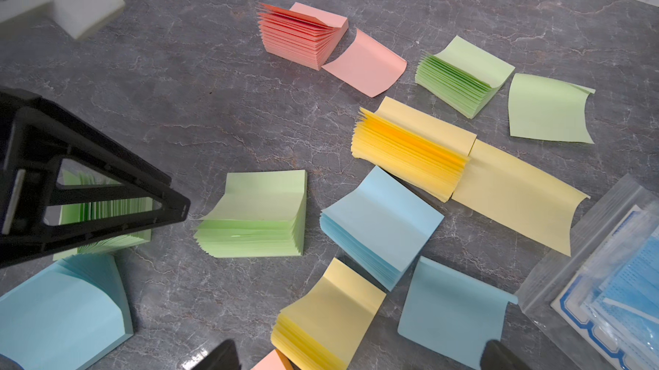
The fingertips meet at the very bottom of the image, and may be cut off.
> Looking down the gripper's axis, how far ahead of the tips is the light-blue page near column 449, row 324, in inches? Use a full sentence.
In the gripper's forward direction, the gap from the tips to the light-blue page near column 449, row 324 measures 3.1 in.
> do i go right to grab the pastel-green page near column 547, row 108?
Yes.
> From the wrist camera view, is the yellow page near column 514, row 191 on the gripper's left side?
No.
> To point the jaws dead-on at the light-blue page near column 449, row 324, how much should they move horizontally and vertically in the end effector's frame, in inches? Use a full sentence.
The in-plane displacement from the gripper axis to the light-blue page near column 449, row 324 amounts to 2.8 in to the right and 2.9 in down.
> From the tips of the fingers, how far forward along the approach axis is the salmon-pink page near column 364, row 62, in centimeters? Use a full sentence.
Depth-wise, along the approach, the salmon-pink page near column 364, row 62 lies in front of the fingers by 28.8 cm.
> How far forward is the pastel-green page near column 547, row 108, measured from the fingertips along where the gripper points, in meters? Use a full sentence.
Ignoring sideways offset, the pastel-green page near column 547, row 108 is ahead of the fingertips along the approach axis by 0.226 m.
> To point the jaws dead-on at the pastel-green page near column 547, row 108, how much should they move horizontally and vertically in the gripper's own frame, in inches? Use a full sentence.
The alignment correction needed for the pastel-green page near column 547, row 108 in gripper coordinates is 7.9 in to the right and 2.5 in up.
